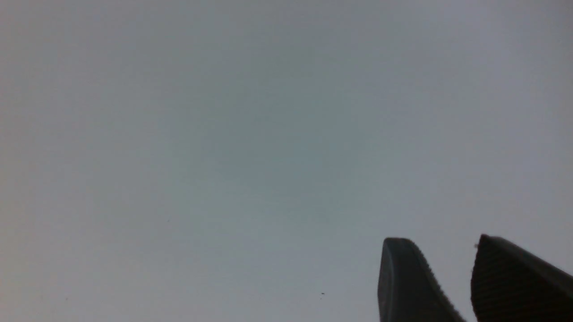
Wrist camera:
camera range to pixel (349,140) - 0.445 m.
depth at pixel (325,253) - 0.458 m.
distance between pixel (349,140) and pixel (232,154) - 0.130 m.
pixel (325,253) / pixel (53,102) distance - 0.346 m.
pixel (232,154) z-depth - 0.450 m.
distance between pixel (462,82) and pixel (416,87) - 0.049 m.
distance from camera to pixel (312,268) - 0.460 m.
